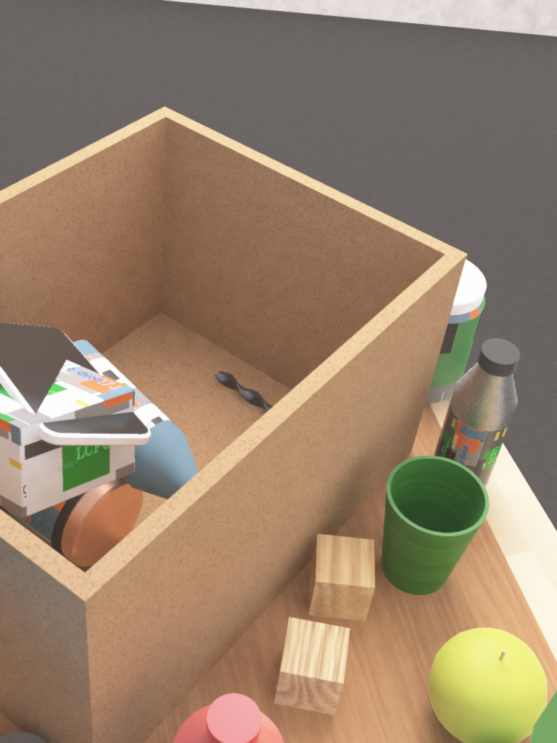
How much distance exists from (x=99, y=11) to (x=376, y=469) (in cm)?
285.6

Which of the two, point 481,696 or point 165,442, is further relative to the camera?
point 165,442

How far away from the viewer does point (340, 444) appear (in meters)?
0.720

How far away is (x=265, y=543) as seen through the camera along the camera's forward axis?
0.689 meters

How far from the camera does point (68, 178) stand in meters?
0.788

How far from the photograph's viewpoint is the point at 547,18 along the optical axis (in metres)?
3.482

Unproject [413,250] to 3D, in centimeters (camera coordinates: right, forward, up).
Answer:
(10.3, 76.5, 9.2)

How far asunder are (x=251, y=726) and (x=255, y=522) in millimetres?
143

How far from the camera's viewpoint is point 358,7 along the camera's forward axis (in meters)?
3.446

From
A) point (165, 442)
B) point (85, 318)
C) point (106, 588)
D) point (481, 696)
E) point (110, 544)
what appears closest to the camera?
point (106, 588)

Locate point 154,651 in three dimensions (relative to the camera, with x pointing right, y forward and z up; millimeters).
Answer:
(-76, 614, -171)

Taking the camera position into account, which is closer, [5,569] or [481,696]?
[5,569]

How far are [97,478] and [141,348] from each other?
318 millimetres

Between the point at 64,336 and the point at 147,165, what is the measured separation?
0.202 meters

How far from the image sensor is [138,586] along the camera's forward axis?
54.7cm

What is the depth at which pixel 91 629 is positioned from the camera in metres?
0.524

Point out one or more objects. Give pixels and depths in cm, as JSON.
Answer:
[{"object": "phone", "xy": [36, 376], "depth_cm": 66.2}, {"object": "cube", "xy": [341, 577], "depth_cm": 74.1}]

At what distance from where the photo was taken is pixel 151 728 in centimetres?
68.0
